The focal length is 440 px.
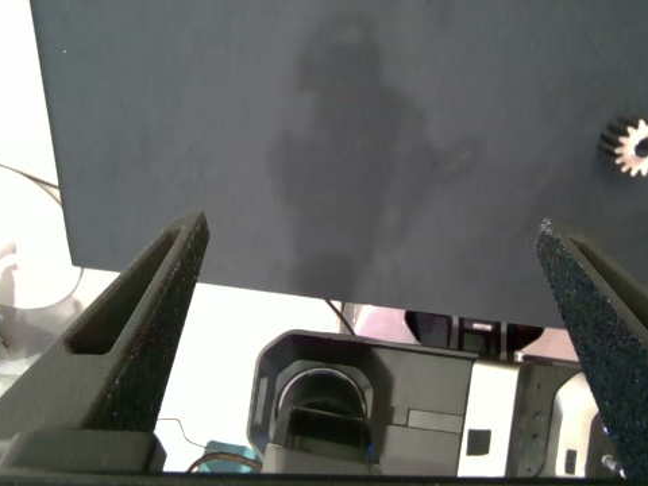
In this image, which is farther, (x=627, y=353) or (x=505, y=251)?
(x=505, y=251)

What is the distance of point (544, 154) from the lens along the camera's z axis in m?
0.34

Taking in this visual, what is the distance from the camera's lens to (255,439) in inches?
18.30

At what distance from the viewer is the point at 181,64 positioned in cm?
32.5

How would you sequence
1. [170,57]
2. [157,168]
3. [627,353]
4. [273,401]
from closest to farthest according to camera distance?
[627,353]
[170,57]
[157,168]
[273,401]

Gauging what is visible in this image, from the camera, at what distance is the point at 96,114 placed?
34.4cm

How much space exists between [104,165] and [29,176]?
3.390 ft

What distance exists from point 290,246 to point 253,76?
14.1 cm

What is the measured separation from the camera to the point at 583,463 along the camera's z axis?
47.6 centimetres

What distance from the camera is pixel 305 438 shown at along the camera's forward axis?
12.97 inches

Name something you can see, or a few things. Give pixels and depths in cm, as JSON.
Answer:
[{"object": "smaller gear", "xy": [645, 143], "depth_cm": 31.2}]

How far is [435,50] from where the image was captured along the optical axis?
0.31 meters

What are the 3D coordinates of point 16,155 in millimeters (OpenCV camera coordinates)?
(-808, -230, 1167)

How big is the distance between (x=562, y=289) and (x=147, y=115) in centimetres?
32.4

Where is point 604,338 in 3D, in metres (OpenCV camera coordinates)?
(0.060, 0.020, 0.092)

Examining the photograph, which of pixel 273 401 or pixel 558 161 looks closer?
pixel 558 161

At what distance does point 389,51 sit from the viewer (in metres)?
0.31

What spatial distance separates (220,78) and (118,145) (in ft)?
0.33
